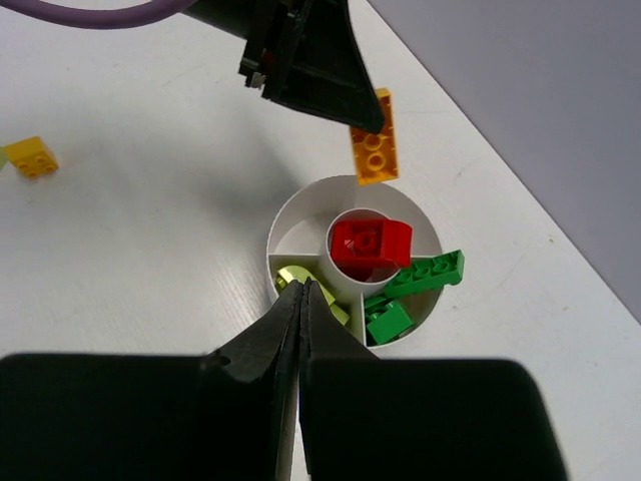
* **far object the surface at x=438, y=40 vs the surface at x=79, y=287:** surface at x=438, y=40
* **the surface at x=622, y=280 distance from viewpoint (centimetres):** 44
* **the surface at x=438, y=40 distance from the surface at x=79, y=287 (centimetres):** 50
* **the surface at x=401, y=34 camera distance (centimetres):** 54
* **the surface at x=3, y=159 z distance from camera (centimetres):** 40
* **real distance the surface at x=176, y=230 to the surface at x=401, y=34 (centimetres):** 41
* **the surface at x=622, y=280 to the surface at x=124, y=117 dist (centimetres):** 59
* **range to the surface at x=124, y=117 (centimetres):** 44
